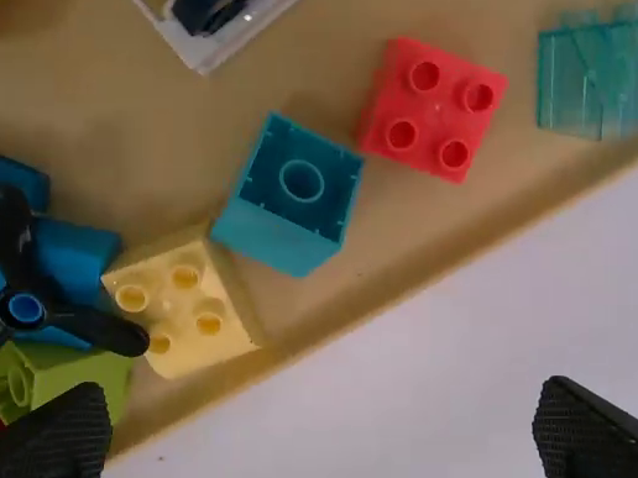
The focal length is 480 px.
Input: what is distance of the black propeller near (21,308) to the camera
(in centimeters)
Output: Around 13.3 centimeters.
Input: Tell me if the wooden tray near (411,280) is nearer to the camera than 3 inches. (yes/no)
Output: no
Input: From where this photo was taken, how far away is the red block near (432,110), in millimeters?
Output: Depth: 132 millimeters.
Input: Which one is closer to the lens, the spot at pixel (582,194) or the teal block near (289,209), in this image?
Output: That would be the teal block near (289,209).
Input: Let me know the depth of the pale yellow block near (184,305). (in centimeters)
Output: Close to 14.4 centimeters.
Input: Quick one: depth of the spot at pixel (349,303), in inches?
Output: The camera is 6.6 inches from the spot at pixel (349,303).
